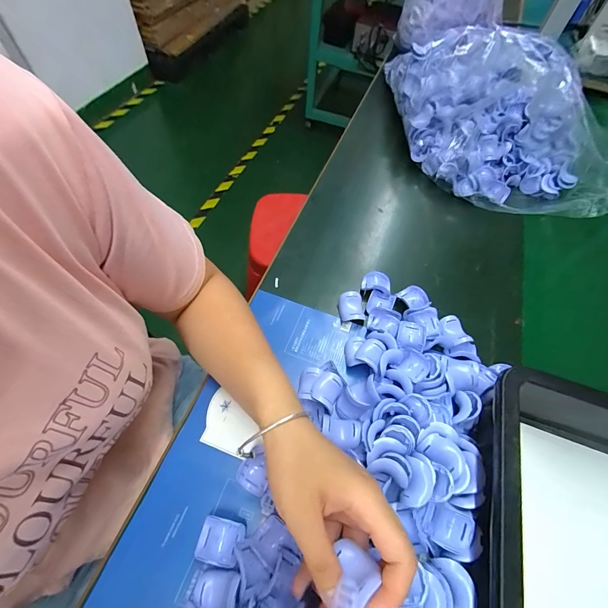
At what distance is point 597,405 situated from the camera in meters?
0.279

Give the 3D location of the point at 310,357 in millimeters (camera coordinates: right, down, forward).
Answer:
(8, 61, 368)

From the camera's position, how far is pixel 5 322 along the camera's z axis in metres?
0.171

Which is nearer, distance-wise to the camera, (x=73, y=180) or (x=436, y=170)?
(x=73, y=180)

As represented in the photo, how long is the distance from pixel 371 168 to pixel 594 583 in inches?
23.12

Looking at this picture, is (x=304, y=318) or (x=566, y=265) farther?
(x=566, y=265)

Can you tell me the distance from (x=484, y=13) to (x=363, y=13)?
1.398m

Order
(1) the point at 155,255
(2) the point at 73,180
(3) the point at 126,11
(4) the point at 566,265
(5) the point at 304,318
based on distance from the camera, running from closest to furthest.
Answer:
(2) the point at 73,180
(1) the point at 155,255
(5) the point at 304,318
(4) the point at 566,265
(3) the point at 126,11

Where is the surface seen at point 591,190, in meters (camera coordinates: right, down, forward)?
(0.457, -0.180, 0.505)

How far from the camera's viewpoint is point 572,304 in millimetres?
837

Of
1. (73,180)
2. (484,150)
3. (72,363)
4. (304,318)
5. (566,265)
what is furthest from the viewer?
(566,265)

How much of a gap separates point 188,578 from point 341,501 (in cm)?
16.7

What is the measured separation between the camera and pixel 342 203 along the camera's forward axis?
509 millimetres

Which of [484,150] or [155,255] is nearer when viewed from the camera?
[155,255]

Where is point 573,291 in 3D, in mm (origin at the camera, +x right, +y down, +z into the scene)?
(702, -33, 828)

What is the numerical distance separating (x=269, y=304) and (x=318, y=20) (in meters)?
1.829

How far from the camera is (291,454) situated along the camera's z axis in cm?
22.2

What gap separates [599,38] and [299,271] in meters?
1.023

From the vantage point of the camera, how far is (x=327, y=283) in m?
0.429

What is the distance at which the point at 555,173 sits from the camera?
1.738 feet

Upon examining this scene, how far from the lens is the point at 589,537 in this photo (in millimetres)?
287

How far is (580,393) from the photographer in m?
0.279

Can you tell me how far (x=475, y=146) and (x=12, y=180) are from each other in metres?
0.588
